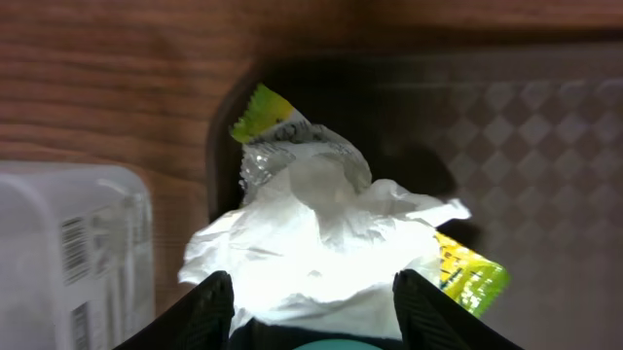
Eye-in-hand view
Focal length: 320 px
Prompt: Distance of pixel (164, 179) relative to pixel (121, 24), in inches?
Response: 3.2

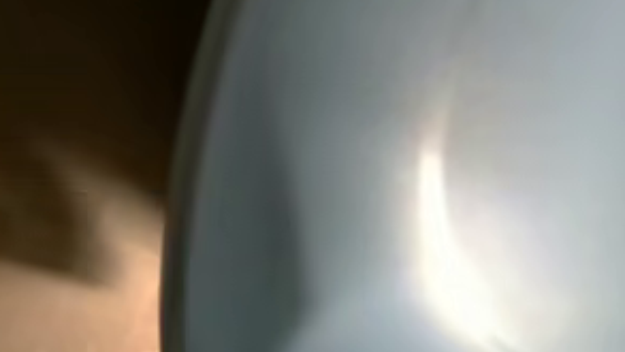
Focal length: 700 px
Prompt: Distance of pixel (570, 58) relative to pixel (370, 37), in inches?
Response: 1.2

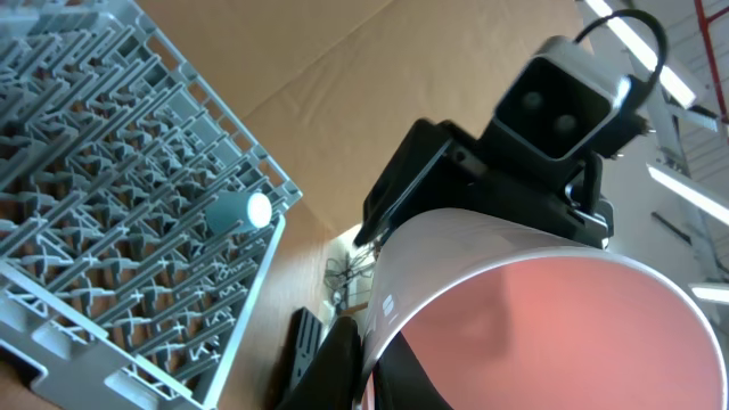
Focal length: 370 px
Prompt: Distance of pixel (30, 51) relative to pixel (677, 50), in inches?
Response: 156.6

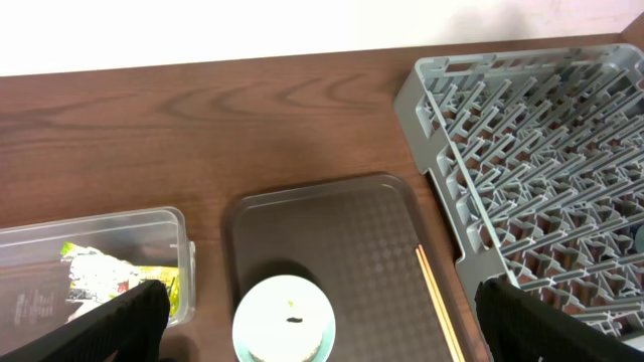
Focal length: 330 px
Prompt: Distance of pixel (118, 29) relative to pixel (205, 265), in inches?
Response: 16.0

